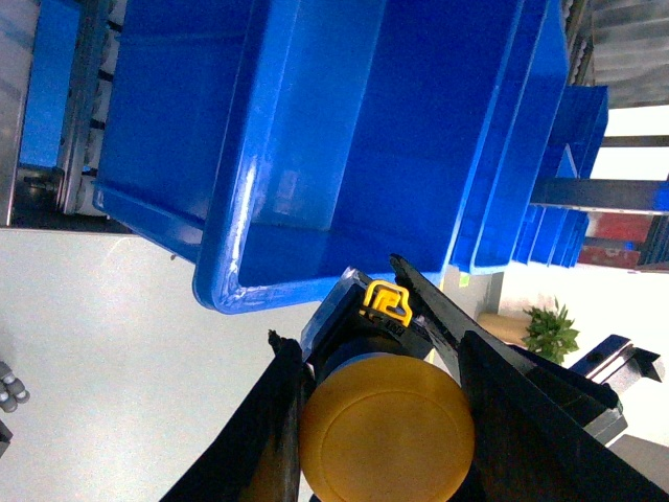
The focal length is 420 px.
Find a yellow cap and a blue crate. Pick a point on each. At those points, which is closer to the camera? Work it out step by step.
Yellow cap: at (387, 428), depth ≈ 8.0 cm
Blue crate: at (294, 141), depth ≈ 47.4 cm
Depths: 8.0 < 47.4
Answer: yellow cap
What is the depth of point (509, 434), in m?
0.071
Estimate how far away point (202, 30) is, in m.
0.242
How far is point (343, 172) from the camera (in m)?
0.566
